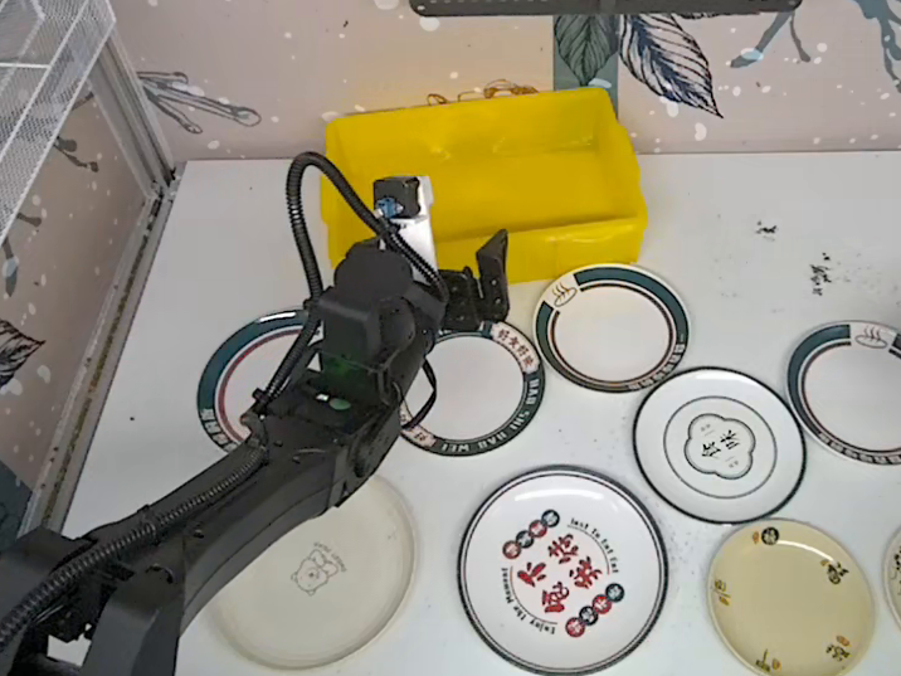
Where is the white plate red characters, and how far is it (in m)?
(563, 570), 0.880 m
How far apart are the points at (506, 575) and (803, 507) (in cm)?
30.6
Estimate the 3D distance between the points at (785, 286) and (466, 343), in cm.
39.4
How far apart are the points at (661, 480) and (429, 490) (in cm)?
23.9
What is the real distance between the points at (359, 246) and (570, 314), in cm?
35.1
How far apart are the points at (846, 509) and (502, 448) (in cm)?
35.6
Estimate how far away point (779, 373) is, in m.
1.03
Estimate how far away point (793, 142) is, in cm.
128.0
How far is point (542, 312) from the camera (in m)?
1.07
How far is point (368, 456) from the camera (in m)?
0.65
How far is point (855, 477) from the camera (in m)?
0.94
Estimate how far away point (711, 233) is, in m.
1.18
